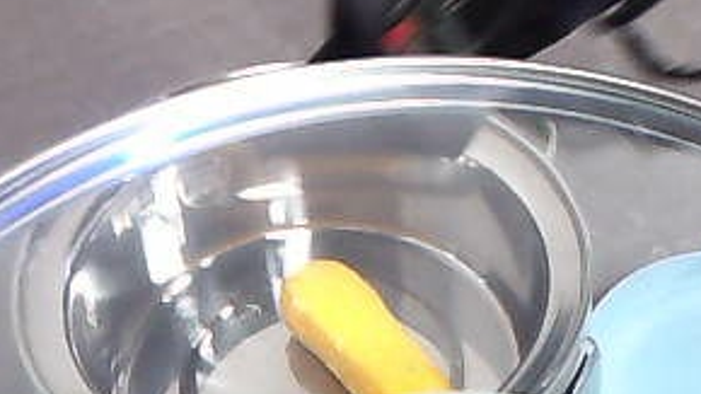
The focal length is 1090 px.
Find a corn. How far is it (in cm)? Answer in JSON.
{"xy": [339, 315], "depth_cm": 50.9}
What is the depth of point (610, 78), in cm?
24.8
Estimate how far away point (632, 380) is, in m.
0.579
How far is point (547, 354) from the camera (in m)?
0.437
